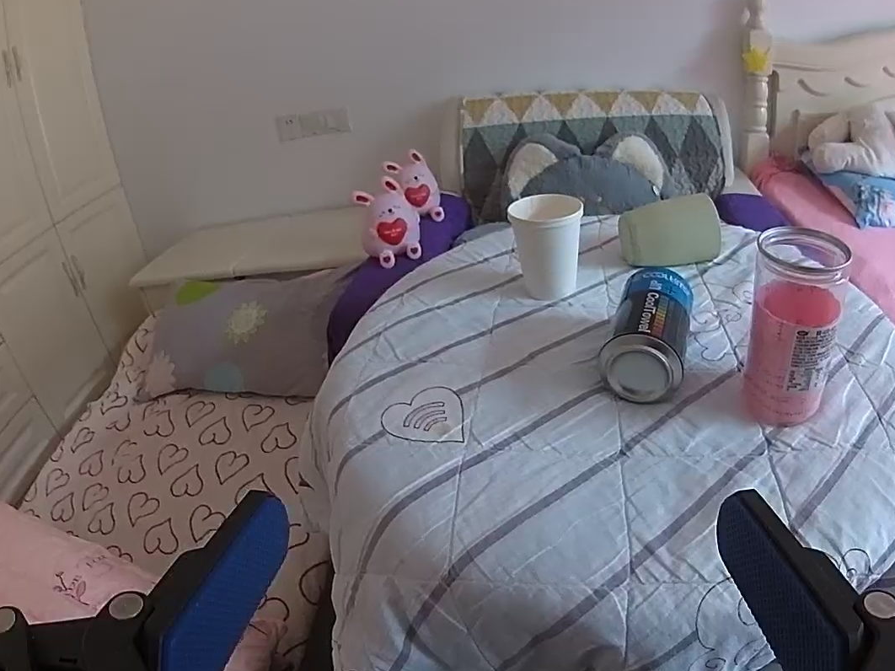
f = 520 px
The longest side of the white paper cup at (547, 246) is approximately 11.1 centimeters.
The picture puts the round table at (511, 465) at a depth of 34.6 centimeters.
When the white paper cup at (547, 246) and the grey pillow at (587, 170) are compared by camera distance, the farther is the grey pillow.
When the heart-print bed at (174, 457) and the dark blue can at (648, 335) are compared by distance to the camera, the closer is the dark blue can.
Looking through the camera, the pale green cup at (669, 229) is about 53.4 centimeters away.
